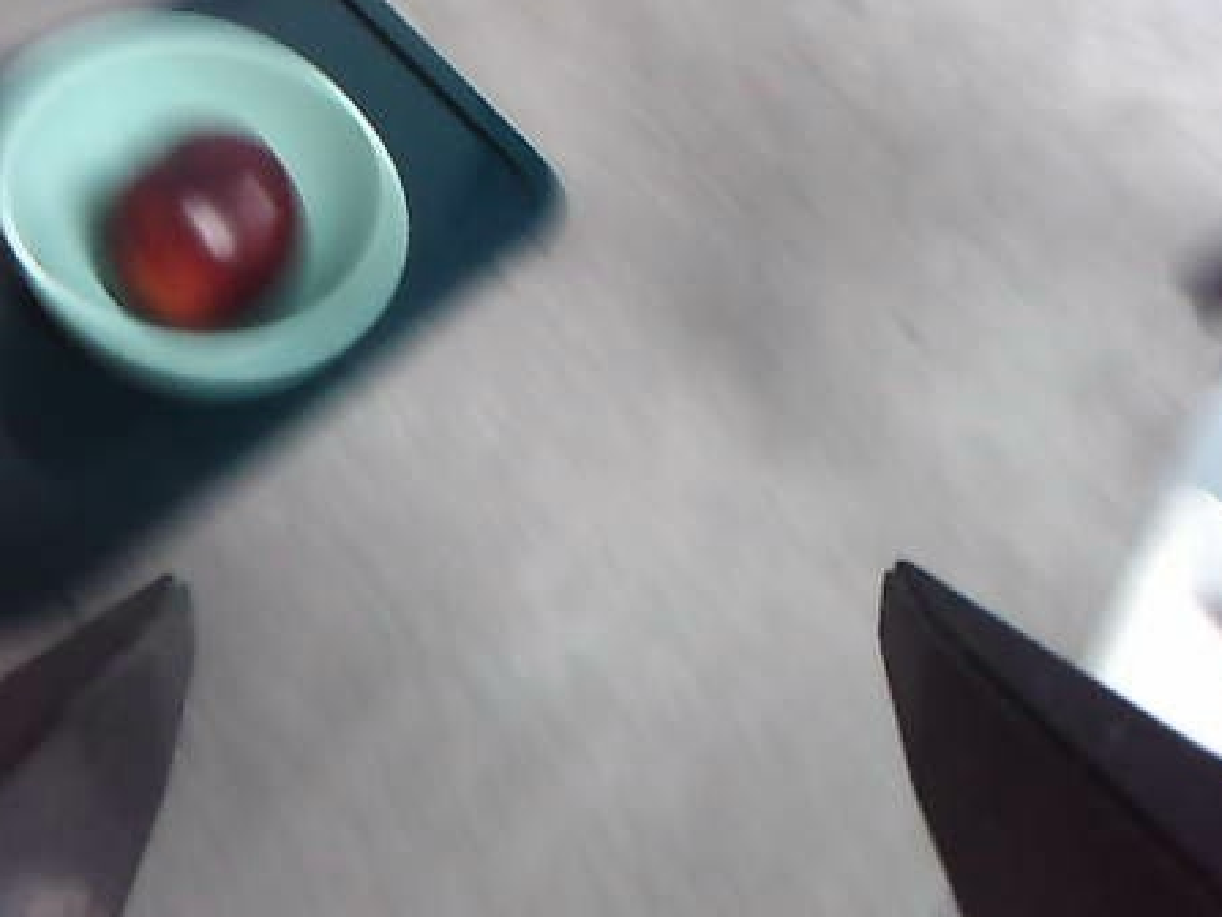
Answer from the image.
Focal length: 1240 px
| grip width for the red fruit @ (203, 230) (cm) | 6.5 |
| estimated 3D distance, the bowl @ (88, 107) to the red fruit @ (203, 230) (cm) | 7.1 |
| the bowl @ (88, 107) distance to camera (cm) | 40.6 |
